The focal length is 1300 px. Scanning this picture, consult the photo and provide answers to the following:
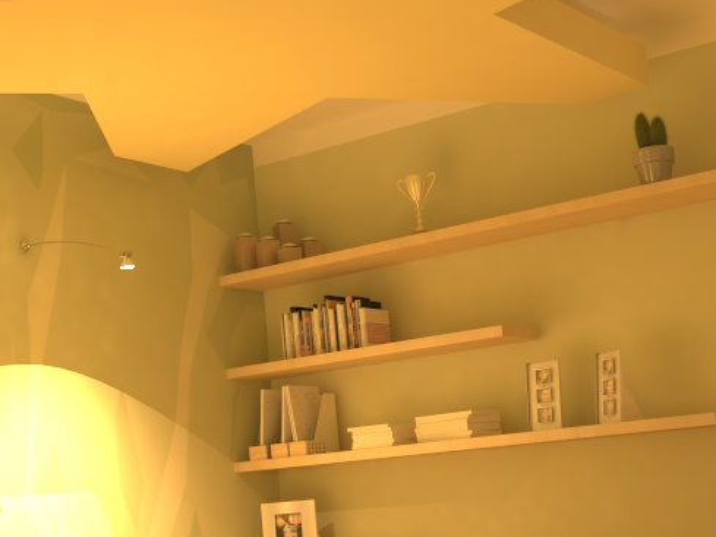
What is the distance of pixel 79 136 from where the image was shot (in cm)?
503

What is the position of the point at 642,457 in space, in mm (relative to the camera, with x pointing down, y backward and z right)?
(691, -4733, 1039)

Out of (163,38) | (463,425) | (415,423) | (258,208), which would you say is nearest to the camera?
(163,38)

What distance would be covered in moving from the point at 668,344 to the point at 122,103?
83.0 inches

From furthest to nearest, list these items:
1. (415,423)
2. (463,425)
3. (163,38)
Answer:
1. (415,423)
2. (463,425)
3. (163,38)

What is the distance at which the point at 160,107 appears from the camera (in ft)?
14.5

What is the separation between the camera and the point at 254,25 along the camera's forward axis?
148 inches

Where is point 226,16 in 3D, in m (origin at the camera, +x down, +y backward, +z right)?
(-0.70, -3.66, -0.37)

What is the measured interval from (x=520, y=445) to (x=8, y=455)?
190 cm

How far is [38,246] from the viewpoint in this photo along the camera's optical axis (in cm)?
476

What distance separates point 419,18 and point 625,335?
63.4 inches

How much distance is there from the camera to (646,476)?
4.72 meters

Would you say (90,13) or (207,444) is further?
(207,444)

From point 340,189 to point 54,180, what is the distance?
129cm

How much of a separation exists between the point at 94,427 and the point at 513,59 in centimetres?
203

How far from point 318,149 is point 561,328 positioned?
1415 mm

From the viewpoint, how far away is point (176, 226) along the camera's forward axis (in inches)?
213

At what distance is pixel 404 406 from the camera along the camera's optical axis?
5.33 m

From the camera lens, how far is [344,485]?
17.9ft

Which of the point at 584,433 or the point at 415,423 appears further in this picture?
the point at 415,423

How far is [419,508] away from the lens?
17.2 ft

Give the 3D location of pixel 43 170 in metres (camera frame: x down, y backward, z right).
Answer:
(-0.36, -4.84, -1.17)

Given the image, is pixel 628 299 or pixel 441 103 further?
pixel 441 103
